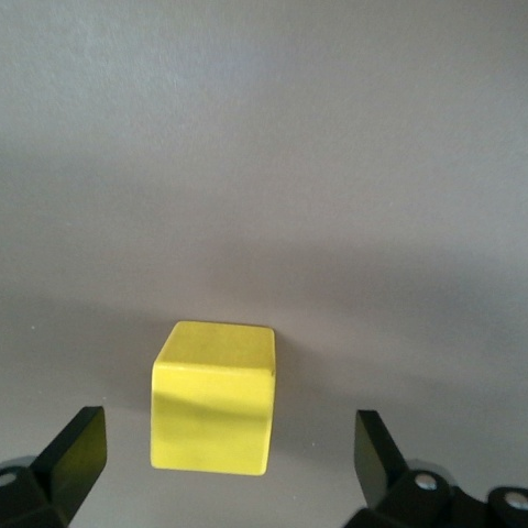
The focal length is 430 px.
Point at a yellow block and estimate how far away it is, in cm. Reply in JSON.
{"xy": [213, 413], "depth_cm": 17.3}
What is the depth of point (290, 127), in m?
0.20
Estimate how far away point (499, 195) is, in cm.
19.9
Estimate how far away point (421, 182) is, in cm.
19.9
